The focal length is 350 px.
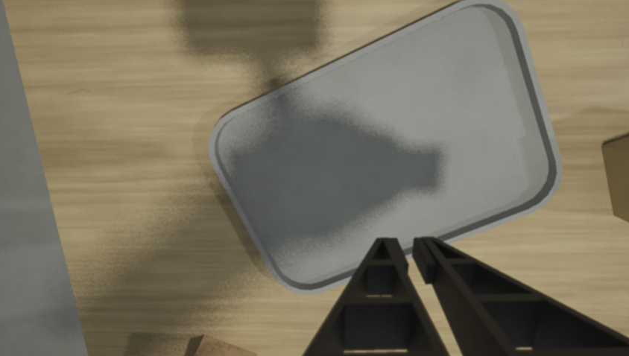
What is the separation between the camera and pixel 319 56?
0.601 ft

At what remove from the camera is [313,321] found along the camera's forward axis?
22.7 cm

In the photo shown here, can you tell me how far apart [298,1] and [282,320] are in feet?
0.627

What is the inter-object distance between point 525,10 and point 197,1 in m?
0.166

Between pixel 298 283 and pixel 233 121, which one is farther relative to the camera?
pixel 298 283

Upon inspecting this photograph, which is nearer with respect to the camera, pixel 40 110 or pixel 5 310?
pixel 40 110

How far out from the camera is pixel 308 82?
0.603ft

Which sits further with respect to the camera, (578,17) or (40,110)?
(40,110)

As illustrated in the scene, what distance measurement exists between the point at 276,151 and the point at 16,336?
1.521 meters

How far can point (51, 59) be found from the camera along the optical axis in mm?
189

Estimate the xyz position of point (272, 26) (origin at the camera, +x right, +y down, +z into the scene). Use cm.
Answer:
(-2.2, -7.9, 18.0)

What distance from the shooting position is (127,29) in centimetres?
18.3

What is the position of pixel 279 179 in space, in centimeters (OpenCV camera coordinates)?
(-2.0, 0.1, 19.9)

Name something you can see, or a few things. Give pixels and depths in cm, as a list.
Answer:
- tray (393, 147): 19.1 cm

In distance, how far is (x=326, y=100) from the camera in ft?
0.610

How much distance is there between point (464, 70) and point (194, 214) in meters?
0.172

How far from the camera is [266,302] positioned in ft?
0.735

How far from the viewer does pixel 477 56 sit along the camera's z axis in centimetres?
17.7
